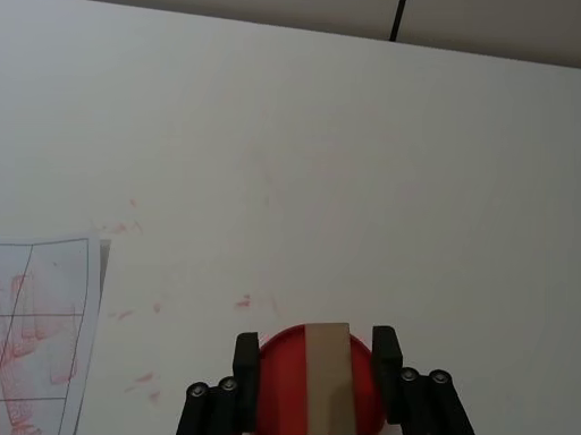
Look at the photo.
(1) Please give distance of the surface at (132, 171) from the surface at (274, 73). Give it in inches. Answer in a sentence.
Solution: A string stretched from the surface at (132, 171) to the surface at (274, 73) would measure 4.4 inches.
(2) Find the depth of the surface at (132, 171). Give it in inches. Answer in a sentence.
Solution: The distance between the lens and the surface at (132, 171) is 10.4 inches.
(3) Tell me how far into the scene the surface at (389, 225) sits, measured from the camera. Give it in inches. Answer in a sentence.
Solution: The surface at (389, 225) has a depth from the camera of 10.1 inches.
